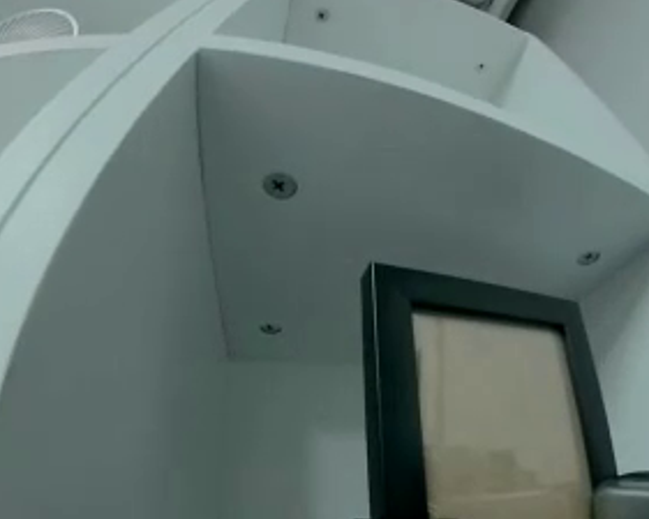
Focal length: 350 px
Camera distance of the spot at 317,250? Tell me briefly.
Along the camera's viewing axis, the spot at 317,250 is 0.195 meters out.
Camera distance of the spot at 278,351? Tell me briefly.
Along the camera's viewing axis, the spot at 278,351 is 0.286 meters out.
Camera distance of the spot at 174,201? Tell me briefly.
Along the camera's viewing axis, the spot at 174,201 is 0.128 meters out.
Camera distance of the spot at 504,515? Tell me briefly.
Along the camera's viewing axis, the spot at 504,515 is 0.096 meters out.
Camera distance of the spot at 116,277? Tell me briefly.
Along the camera's viewing axis, the spot at 116,277 is 0.086 meters out.
